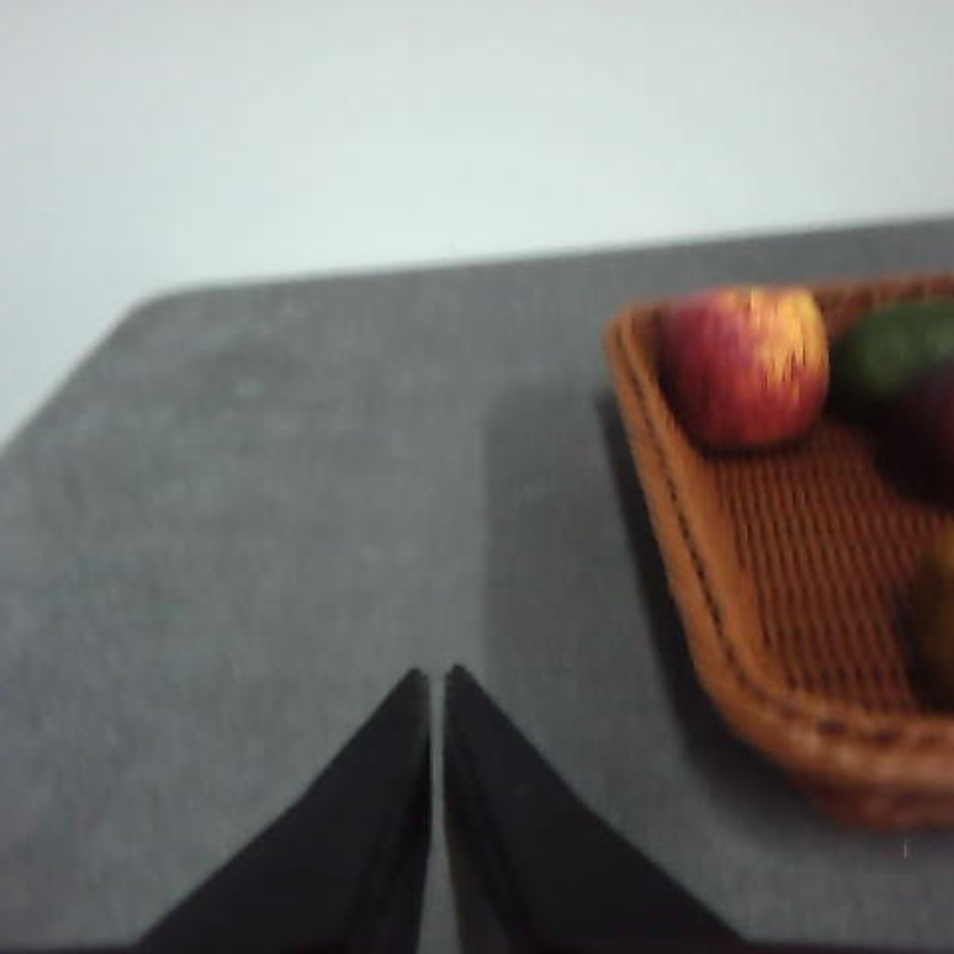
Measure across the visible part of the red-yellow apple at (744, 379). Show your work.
True size ≈ 7.1 cm
Endpoints: (738, 287), (749, 449)
Apparent size = √((749 - 738)² + (449 - 287)²) = 162 px
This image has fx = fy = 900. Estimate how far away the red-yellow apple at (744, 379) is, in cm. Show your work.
Depth = focal length × true size / apparent size = 900 × 7.1 / 162 = 39.4 cm
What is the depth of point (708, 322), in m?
0.385
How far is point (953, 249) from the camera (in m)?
0.634
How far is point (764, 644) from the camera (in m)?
0.308
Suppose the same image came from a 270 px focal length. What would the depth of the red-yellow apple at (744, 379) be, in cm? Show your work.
Depth = focal length × true size / apparent size = 270 × 7.1 / 162 = 11.8 cm
